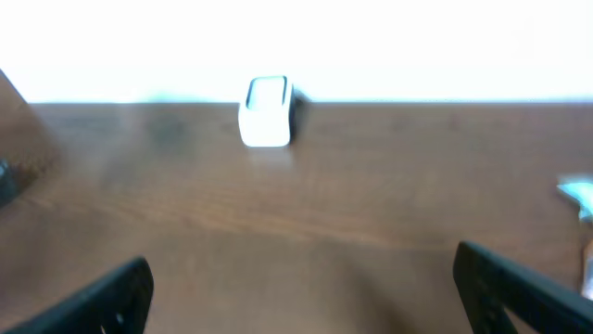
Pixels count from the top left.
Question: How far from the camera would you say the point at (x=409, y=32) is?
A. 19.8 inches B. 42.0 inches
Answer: A

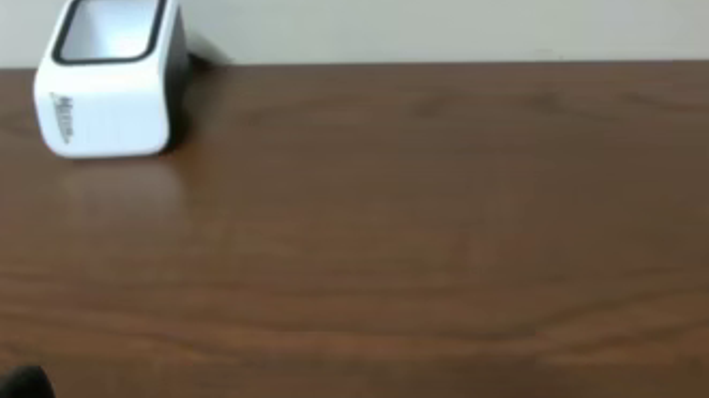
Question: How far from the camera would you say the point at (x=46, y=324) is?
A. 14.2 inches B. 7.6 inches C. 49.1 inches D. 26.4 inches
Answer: A

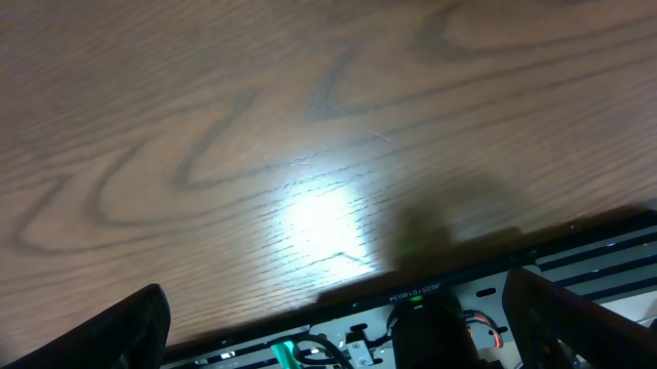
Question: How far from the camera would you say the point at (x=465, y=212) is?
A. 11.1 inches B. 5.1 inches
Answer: A

